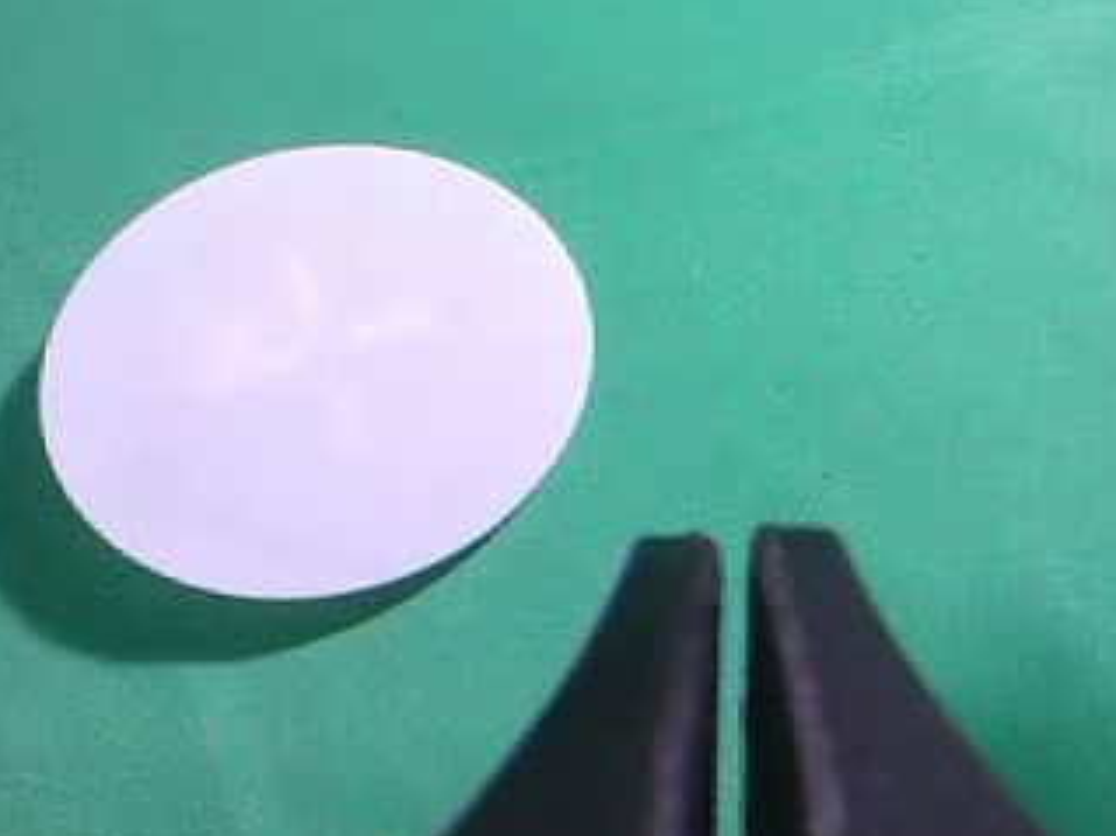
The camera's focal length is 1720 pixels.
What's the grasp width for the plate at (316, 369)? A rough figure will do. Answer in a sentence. The plate at (316, 369) is approximately 12 centimeters in width.
